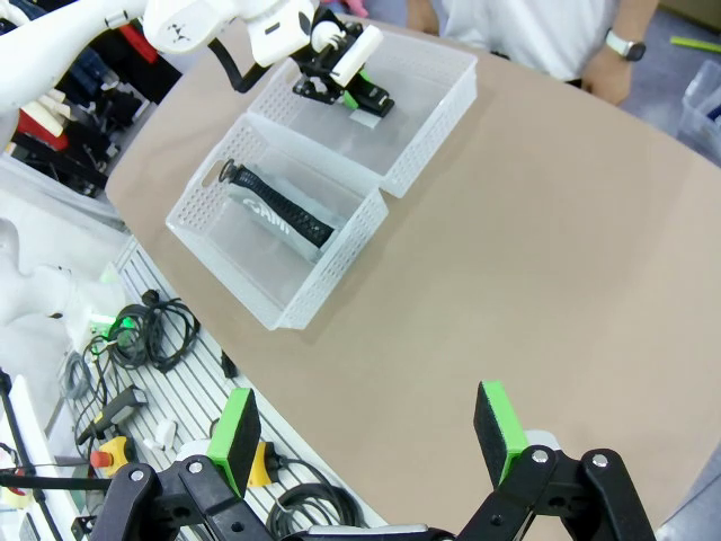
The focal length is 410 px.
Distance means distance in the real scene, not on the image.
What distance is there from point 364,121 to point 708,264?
1.680ft

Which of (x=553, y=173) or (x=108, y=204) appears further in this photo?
(x=108, y=204)

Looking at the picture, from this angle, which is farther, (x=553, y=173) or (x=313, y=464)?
(x=313, y=464)

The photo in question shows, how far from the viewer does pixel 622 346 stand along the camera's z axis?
377mm

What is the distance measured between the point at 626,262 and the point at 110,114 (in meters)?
3.60

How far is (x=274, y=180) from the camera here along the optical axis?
0.61 metres

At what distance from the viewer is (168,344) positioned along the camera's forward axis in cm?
80.1

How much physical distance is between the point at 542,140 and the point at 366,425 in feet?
1.37

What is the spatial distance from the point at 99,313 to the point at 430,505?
809mm

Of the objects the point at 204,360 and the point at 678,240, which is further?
the point at 204,360

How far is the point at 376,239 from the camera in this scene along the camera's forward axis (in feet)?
1.72

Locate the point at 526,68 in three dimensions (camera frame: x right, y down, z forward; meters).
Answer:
(0.242, -0.308, 0.511)

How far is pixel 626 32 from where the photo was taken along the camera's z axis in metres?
0.44

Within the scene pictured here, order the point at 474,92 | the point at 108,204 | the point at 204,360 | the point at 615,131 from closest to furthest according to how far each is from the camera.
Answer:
1. the point at 615,131
2. the point at 474,92
3. the point at 204,360
4. the point at 108,204

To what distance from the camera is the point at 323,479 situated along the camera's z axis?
0.60 meters

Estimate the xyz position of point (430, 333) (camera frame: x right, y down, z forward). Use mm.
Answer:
(80, 62, 464)

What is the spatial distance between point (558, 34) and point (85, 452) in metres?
1.40

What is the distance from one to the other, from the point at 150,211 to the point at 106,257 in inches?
58.20

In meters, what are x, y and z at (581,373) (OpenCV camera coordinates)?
(0.236, 0.101, 0.387)

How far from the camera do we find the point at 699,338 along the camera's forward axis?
0.34m

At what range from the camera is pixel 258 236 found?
603mm

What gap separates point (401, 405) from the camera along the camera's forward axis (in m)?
0.45

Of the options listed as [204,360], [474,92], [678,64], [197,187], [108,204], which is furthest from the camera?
[108,204]
